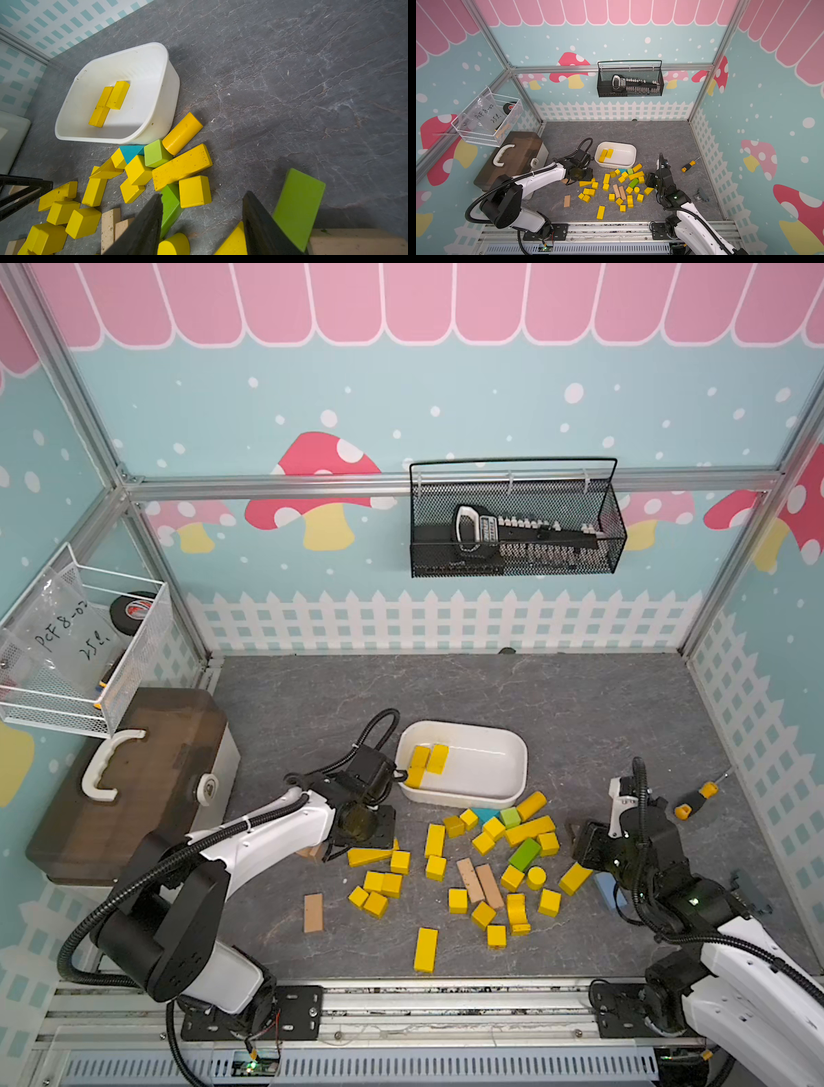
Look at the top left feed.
How far must I push the gripper forward so the fingertips line up with the yellow cylinder seen at (174, 244) (centimeters)? Just the number. 2.5
The yellow cylinder seen at (174, 244) — how much sideways and how much up or down to line up (centimeters)? 3.0 to the left, 9.7 down
